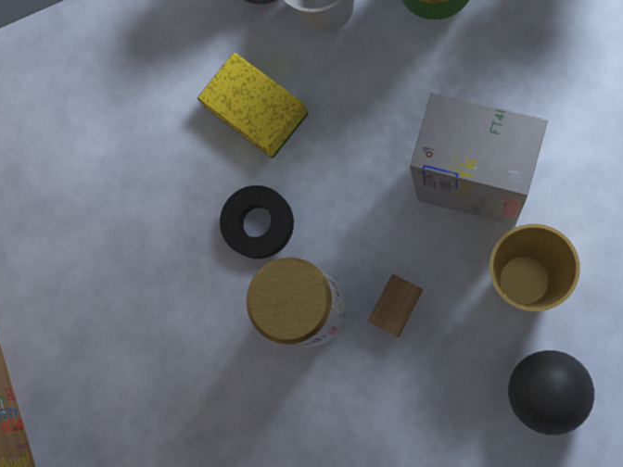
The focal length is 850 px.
Ranking the box at (476, 157) and the cup at (534, 267) by depth, the farther comes out as the cup.
The can at (296, 303) sits 712 millimeters from the camera.
Between the ball at (551, 392) and the surface at (162, 444), the more distant from the lens is the surface at (162, 444).
From the viewpoint of this photo, the surface at (542, 281) is 784 millimeters away.
The surface at (547, 356) appears at a camera distance of 723 millimeters.
The surface at (218, 283) lies at roughly 840 millimeters from the camera.
The camera is separated from the surface at (61, 310) by 864 millimeters.
